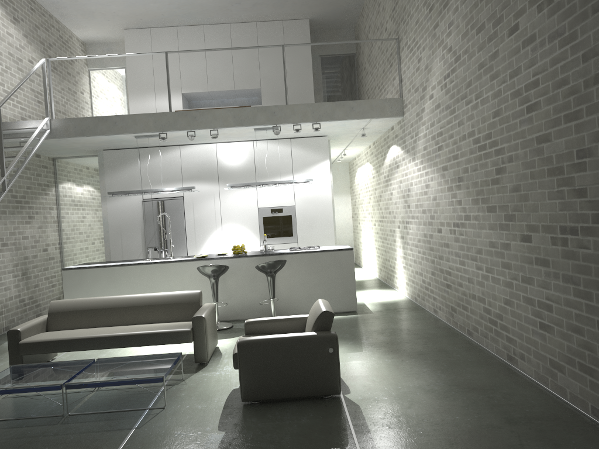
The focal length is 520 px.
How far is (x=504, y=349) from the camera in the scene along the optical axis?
4.97 m

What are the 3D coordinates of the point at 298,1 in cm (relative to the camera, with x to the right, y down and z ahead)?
(-2, -467, 1085)

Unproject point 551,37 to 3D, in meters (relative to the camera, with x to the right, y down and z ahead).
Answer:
(1.82, -1.35, 3.75)

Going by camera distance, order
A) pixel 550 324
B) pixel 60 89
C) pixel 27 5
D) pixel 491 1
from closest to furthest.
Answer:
1. pixel 550 324
2. pixel 491 1
3. pixel 27 5
4. pixel 60 89

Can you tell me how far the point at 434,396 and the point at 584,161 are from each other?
6.91 ft

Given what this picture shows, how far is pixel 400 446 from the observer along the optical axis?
132 inches

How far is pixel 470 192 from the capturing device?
5.60 metres

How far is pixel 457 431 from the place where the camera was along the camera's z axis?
350cm

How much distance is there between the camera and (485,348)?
5.41m

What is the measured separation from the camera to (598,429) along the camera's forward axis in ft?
11.1

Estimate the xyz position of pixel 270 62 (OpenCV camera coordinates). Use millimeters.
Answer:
(-660, -3685, 11819)

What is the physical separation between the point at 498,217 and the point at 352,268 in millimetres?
3267

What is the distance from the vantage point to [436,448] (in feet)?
10.8

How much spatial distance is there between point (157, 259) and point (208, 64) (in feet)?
17.4

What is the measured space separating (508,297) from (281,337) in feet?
7.09

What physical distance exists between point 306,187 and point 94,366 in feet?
18.7

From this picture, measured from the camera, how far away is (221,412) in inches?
163

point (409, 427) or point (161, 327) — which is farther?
point (161, 327)

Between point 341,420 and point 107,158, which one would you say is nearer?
point 341,420

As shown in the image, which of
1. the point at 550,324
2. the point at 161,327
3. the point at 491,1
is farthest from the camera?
the point at 161,327

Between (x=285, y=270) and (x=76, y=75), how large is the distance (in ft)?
24.4

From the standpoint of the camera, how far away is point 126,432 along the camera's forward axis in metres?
3.87

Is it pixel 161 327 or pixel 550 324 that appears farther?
pixel 161 327
